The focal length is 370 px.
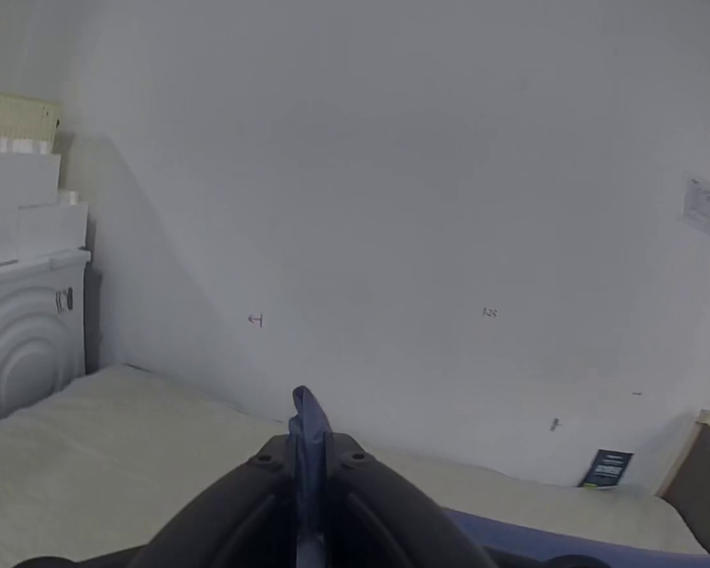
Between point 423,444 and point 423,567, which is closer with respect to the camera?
point 423,567

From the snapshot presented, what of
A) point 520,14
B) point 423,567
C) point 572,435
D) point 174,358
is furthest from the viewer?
point 174,358

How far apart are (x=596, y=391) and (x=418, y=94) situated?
101.1 centimetres

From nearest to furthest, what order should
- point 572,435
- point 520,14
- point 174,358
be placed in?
1. point 520,14
2. point 572,435
3. point 174,358

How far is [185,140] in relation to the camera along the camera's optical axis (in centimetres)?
101.1

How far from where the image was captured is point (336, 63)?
916mm

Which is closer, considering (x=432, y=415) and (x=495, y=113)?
(x=495, y=113)

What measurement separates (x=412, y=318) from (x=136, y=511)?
82.2 cm

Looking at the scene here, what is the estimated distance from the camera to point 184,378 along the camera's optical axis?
115.8 centimetres

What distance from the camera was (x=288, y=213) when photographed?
3.313 ft

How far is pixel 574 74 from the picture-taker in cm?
82.9

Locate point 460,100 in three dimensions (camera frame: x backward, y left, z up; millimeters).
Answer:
(-893, -293, 486)

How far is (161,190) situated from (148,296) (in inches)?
14.38

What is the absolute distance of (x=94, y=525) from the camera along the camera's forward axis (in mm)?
473

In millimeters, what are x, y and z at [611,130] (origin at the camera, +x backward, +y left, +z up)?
(-842, -742, 428)

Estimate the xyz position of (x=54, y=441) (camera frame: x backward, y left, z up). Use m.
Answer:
(-0.615, 0.690, -0.377)

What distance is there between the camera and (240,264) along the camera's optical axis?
105.7 cm

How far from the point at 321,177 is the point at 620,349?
1.026 meters

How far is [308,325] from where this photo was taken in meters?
1.057

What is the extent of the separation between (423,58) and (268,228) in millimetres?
655

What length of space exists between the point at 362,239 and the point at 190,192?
551 millimetres

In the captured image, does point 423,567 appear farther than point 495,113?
No

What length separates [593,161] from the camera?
0.868 meters
